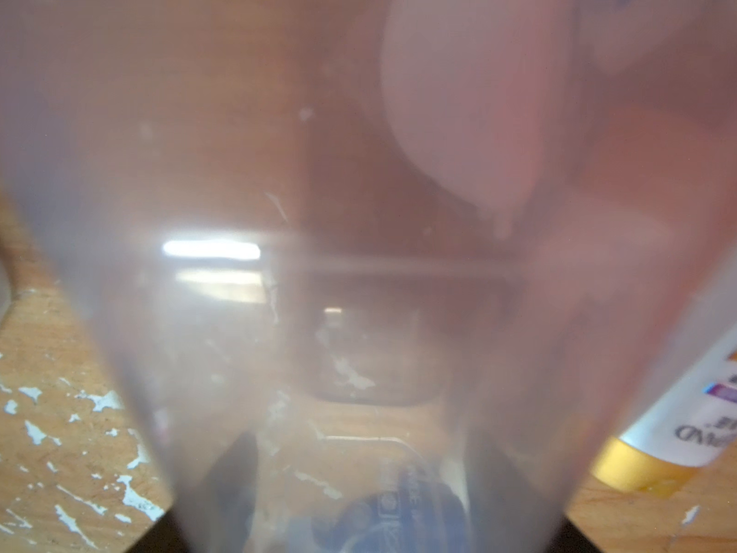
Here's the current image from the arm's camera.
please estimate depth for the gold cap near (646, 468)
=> 13.1 cm, roughly.
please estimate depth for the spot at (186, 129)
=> 8.7 cm, roughly.
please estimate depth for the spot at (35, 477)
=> 14.9 cm, roughly.
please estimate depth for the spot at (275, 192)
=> 9.4 cm, roughly.
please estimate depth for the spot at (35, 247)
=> 10.4 cm, roughly.
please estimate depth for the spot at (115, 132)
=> 8.8 cm, roughly.
